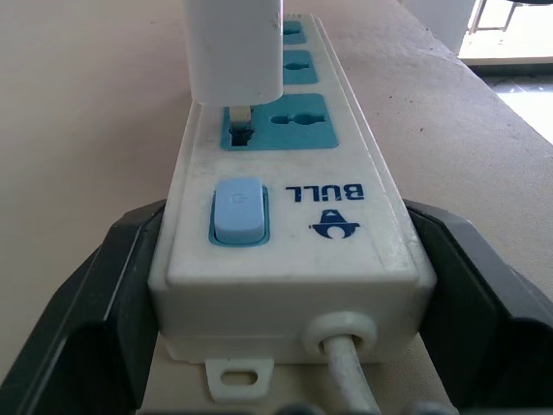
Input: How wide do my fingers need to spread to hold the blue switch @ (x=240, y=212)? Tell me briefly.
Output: Just about 0.5 inches.
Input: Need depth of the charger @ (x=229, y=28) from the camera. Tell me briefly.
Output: I'd estimate 3.3 inches.
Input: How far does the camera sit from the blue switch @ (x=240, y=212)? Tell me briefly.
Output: The camera is 3.3 inches from the blue switch @ (x=240, y=212).
